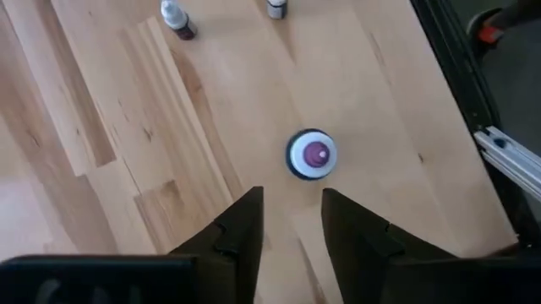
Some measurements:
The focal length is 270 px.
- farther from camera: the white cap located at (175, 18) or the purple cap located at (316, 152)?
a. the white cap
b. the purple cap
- a. the white cap
